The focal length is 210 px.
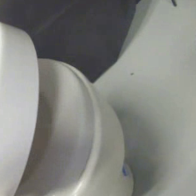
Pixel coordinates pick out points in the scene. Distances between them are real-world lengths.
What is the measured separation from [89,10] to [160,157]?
0.554 meters

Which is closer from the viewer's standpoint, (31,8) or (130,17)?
(31,8)

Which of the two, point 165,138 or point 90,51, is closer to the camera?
point 165,138

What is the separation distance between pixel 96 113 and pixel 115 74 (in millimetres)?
594

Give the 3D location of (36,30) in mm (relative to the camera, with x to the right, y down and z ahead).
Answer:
(-173, -248, 618)

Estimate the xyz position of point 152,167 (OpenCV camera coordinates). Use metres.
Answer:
(0.162, 0.200, 0.546)

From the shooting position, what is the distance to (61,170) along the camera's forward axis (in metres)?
0.215

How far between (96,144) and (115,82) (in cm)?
58.6

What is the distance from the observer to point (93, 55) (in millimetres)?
785

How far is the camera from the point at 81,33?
706mm

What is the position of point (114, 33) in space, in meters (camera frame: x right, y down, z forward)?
(0.081, -0.278, 0.794)

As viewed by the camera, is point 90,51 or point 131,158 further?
point 90,51

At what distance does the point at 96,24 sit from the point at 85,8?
8.1 cm

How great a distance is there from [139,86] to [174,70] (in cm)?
14.6

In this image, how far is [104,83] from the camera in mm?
827

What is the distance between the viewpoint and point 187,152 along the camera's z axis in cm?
51.6

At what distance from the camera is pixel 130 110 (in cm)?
70.1

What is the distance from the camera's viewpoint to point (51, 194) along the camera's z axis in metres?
0.208

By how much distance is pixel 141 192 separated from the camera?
51.1 centimetres

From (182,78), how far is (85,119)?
20.81 inches

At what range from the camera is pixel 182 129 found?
565mm
